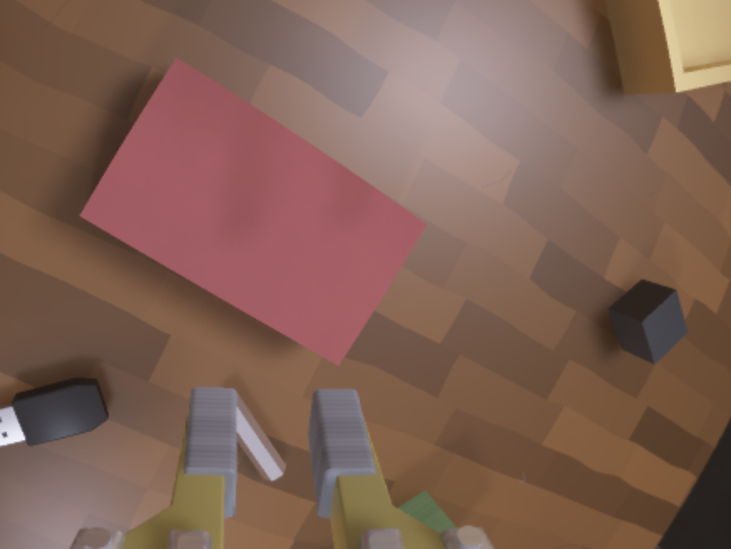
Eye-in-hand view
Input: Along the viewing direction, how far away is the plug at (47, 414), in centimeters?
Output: roughly 17.0 centimeters
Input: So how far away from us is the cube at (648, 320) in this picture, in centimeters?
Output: roughly 22.5 centimeters
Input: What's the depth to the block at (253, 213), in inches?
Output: roughly 6.4 inches
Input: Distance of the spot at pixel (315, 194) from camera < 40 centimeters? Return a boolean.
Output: true
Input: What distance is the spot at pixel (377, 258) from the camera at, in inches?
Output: roughly 7.0 inches
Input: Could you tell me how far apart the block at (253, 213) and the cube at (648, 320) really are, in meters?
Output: roughly 0.153 meters
